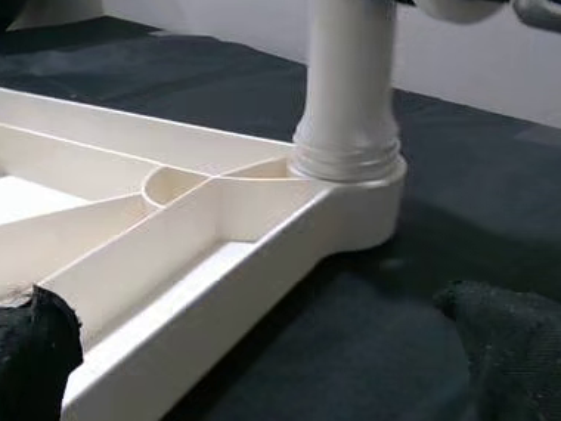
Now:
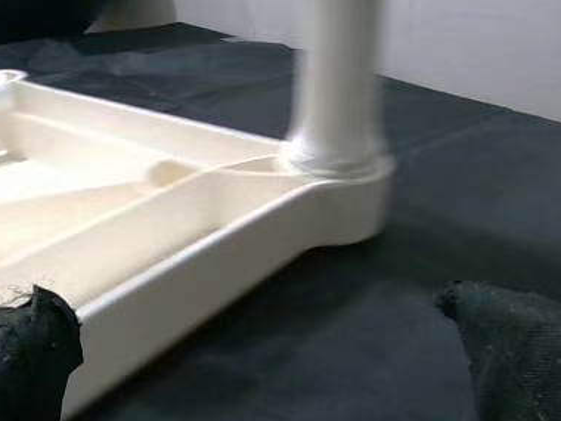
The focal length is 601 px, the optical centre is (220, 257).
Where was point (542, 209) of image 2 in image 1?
[472, 207]
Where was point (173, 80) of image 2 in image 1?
[97, 80]
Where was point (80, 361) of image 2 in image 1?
on the gripper
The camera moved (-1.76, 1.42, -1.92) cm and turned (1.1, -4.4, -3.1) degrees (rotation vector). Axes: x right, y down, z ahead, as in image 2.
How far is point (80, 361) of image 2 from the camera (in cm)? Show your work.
Same point in image 1: it moves with the camera, so can't triangulate
Estimated depth ≈ 10.2 cm
